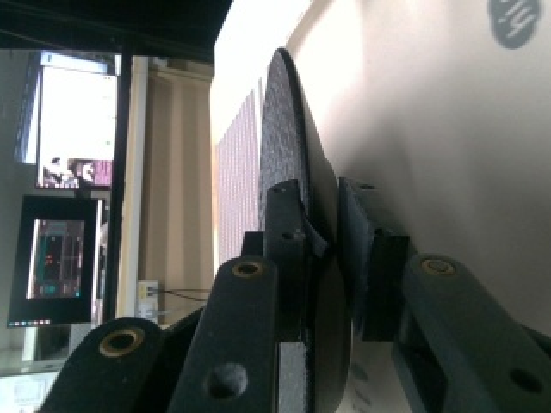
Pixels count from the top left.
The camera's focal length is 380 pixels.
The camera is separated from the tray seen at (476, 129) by 6.2 in.
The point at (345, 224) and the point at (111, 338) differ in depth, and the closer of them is the point at (111, 338).
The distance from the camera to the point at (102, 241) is 79.1 in.
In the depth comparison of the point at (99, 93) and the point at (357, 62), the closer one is the point at (357, 62).
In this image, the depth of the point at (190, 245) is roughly 65.2 in.
